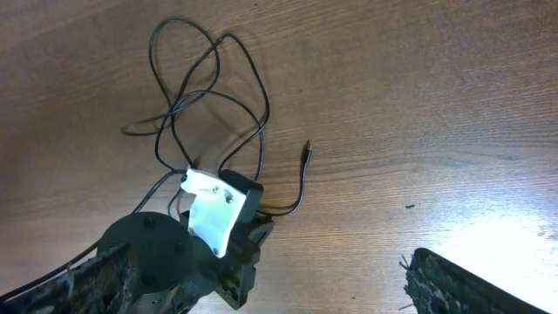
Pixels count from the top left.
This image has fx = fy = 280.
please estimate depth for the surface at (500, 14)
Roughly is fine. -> That's 27 cm.
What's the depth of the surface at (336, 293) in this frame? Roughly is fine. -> 37 cm or so.
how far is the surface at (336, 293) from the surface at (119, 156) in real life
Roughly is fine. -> approx 37 cm
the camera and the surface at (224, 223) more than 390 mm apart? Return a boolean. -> False
